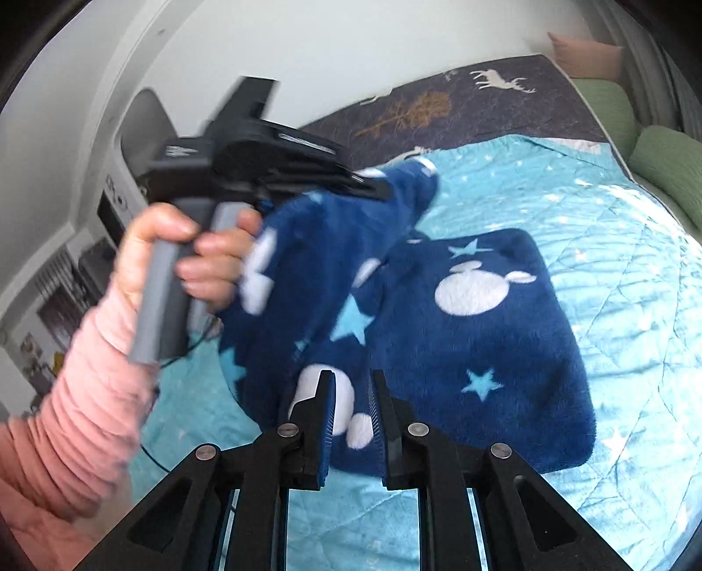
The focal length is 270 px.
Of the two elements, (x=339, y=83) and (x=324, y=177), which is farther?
(x=339, y=83)

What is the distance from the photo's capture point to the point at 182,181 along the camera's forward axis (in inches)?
4.63

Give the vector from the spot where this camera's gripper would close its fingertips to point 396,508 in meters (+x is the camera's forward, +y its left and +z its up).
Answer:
(0.022, -0.030, -0.107)

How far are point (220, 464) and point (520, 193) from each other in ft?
2.053

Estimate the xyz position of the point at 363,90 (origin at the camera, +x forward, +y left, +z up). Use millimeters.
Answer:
(1003, -47, 1037)

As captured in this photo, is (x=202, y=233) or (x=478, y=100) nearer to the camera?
(x=202, y=233)

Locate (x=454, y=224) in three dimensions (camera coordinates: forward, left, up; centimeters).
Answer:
(43.7, -17.6, 14.2)

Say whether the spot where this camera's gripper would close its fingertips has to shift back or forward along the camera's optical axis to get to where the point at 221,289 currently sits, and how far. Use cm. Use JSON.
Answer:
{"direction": "forward", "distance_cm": 2.4}

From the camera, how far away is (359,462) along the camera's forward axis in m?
0.168

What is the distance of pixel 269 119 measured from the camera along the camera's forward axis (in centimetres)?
119.5

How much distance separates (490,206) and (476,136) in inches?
19.52

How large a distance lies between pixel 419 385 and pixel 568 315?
0.169m

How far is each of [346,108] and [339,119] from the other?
7.2cm

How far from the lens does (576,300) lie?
0.203m

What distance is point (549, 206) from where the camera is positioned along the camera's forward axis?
1.224ft

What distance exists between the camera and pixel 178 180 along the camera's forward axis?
0.116m

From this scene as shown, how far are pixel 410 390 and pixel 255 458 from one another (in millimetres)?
114

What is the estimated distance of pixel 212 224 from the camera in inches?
5.70

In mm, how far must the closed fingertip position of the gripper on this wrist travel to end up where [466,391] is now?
70

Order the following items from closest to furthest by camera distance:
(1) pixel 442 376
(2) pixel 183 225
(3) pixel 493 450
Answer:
(3) pixel 493 450, (2) pixel 183 225, (1) pixel 442 376

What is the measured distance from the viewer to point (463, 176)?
0.672 metres

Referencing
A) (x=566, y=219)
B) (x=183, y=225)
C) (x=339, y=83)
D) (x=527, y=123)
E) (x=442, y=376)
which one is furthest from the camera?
(x=339, y=83)

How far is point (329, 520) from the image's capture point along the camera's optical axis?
0.157m

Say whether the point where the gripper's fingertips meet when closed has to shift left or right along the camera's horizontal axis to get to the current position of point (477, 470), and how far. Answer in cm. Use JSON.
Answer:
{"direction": "right", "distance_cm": 3.3}

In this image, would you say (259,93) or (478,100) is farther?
(478,100)

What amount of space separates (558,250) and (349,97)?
1.260m

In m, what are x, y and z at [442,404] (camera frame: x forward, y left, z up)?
(0.145, -0.052, -0.057)
